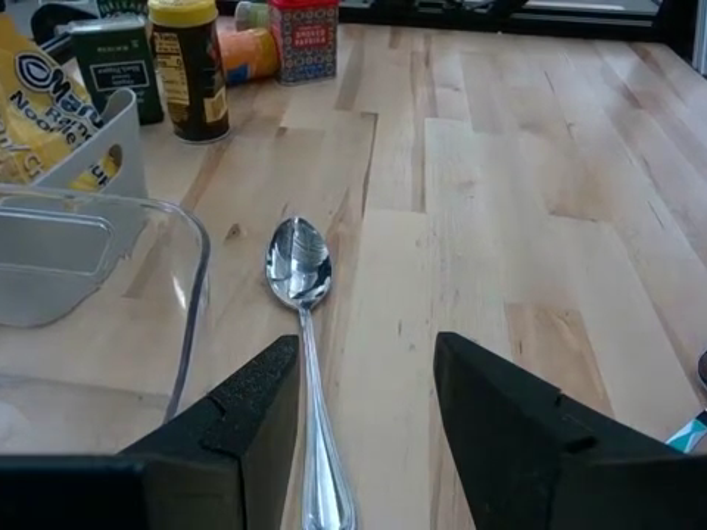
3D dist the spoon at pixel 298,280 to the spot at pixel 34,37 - 53 cm
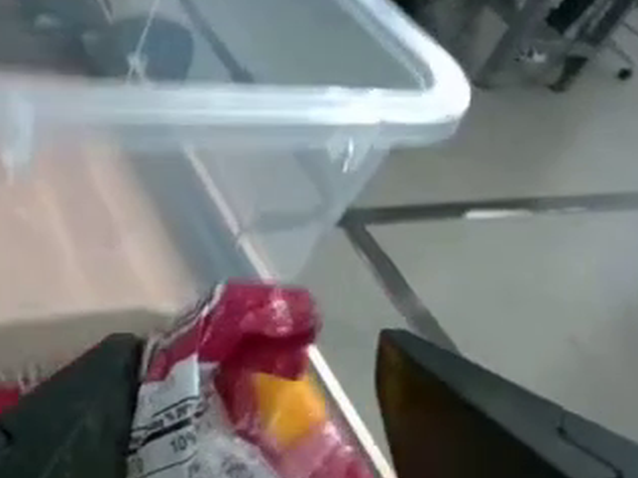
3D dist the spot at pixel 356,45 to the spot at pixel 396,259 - 166 cm
